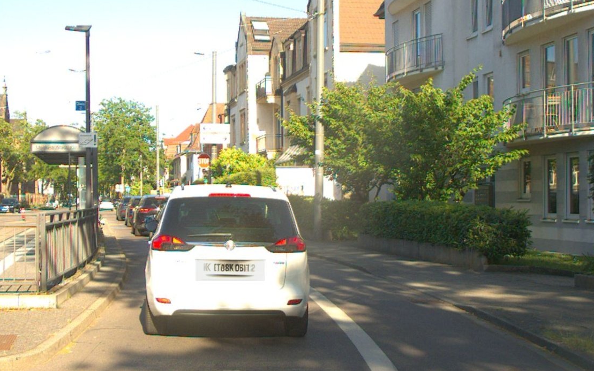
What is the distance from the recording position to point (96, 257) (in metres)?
16.4

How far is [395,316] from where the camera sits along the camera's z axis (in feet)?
37.9

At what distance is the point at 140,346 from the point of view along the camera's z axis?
28.9ft

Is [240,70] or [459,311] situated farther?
[240,70]

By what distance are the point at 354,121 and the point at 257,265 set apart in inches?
780

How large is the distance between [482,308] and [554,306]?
0.92 meters

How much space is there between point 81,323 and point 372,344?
10.6 ft

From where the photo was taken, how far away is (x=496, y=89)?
26.0 m

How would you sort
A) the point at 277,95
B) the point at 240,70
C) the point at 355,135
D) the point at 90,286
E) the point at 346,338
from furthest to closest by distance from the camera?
the point at 240,70 → the point at 277,95 → the point at 355,135 → the point at 90,286 → the point at 346,338

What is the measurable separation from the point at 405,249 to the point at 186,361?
1372 cm

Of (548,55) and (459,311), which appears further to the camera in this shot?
(548,55)

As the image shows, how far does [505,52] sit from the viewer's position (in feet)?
83.3

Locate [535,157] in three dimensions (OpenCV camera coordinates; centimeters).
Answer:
(637, -73, 2381)

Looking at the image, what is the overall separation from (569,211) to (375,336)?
1393 cm

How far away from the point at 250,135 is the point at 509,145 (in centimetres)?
3660

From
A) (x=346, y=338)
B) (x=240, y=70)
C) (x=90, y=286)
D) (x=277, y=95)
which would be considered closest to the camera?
(x=346, y=338)

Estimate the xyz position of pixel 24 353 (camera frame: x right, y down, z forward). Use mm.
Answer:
(-2467, 1453, 7660)

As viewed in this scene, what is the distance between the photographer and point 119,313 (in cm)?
1114

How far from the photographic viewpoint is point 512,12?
23431 mm

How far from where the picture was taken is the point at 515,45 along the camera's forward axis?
24.8 meters

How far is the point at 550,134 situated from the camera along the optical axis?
2156cm

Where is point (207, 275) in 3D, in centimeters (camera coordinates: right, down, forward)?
(-92, 89, 882)

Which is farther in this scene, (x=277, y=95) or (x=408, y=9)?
(x=277, y=95)
